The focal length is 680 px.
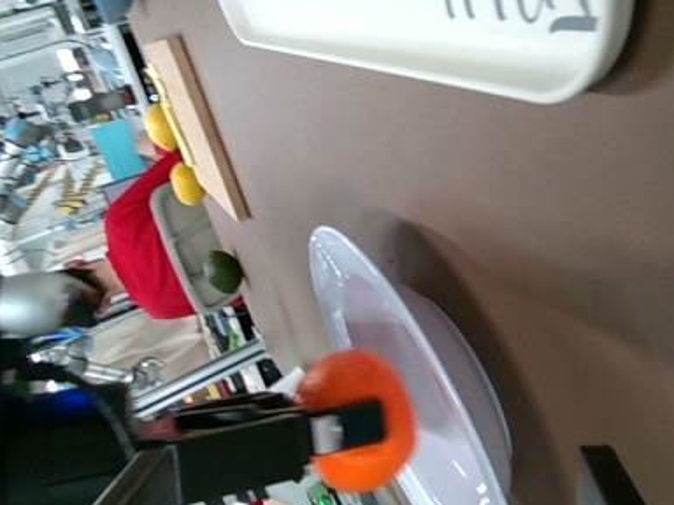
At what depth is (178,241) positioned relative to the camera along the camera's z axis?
81.79 inches

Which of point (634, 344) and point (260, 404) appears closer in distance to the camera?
point (634, 344)

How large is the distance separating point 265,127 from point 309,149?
0.385 ft

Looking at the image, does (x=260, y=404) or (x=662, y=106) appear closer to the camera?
(x=662, y=106)

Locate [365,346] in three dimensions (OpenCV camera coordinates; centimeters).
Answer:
(1.9, 6.0, 44.2)

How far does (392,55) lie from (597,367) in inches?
5.41

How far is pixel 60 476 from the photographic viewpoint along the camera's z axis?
0.315 m

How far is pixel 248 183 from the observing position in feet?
2.559

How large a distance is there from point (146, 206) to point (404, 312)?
6.162 ft

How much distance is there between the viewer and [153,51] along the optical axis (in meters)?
1.002

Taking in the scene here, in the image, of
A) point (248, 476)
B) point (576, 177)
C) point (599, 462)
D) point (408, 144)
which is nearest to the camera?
point (599, 462)

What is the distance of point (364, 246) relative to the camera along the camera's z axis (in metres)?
0.446

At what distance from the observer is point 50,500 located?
0.313m

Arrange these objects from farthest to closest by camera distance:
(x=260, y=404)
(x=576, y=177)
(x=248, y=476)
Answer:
(x=260, y=404) > (x=248, y=476) > (x=576, y=177)

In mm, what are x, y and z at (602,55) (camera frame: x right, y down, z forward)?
(60, -45, 145)

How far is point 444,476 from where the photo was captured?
1.344ft

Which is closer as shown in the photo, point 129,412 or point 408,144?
point 408,144

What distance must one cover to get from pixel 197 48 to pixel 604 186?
2.047 feet

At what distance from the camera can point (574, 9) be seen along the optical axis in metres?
0.158

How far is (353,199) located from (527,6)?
0.251 m

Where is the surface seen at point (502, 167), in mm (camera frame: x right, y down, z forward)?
(58, -30, 232)

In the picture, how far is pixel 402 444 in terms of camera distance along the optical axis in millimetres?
361

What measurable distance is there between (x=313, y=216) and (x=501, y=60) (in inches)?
14.24
